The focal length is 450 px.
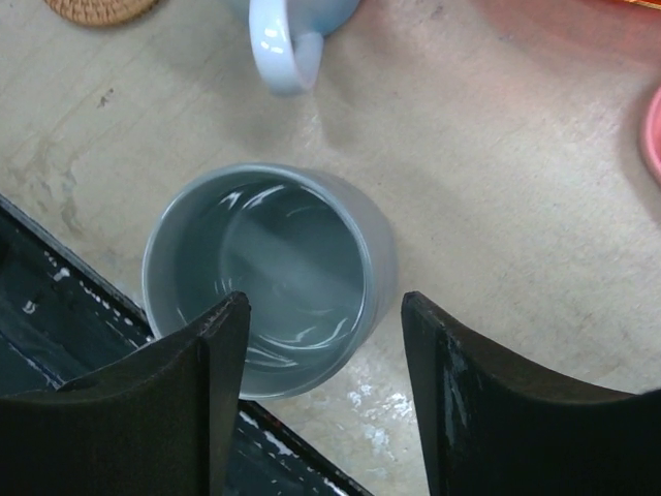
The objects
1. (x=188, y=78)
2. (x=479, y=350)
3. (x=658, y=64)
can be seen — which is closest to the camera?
(x=479, y=350)

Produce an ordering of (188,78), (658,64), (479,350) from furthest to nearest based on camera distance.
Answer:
(188,78)
(658,64)
(479,350)

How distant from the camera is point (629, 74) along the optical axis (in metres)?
0.22

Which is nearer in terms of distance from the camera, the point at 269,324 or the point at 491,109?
the point at 491,109

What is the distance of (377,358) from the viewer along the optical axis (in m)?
0.24

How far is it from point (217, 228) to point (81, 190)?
0.10 m

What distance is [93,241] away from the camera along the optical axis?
0.27 metres

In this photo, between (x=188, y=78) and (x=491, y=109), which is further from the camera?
(x=188, y=78)

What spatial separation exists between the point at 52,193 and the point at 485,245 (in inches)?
10.23

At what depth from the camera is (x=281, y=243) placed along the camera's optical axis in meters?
0.25

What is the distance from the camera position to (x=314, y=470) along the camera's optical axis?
0.828 ft

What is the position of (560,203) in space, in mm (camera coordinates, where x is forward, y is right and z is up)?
(225, 116, 23)

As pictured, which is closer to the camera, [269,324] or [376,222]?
[376,222]

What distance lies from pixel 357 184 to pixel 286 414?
0.14 metres

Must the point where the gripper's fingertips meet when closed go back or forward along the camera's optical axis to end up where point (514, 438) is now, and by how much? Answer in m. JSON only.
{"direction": "back", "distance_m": 0.089}

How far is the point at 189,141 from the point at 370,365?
164mm

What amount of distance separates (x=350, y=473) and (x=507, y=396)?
21.4 cm

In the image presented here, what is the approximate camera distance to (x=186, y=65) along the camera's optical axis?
0.26 m

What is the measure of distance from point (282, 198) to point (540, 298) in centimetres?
14.5

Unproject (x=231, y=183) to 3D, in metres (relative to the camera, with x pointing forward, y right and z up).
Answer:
(0.185, -0.041, 0.027)

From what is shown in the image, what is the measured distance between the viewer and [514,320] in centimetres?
23.1

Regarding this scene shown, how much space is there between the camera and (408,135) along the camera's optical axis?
0.778 ft

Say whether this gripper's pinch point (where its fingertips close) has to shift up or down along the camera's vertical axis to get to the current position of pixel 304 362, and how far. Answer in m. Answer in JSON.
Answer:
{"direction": "down", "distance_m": 0.043}

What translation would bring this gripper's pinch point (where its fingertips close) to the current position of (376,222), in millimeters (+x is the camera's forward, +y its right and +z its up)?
(81, 25, 30)

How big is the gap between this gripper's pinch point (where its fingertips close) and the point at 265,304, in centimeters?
10.9

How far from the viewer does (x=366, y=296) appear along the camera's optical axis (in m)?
0.16

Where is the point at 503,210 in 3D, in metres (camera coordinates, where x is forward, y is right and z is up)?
(0.230, 0.089, 0.019)
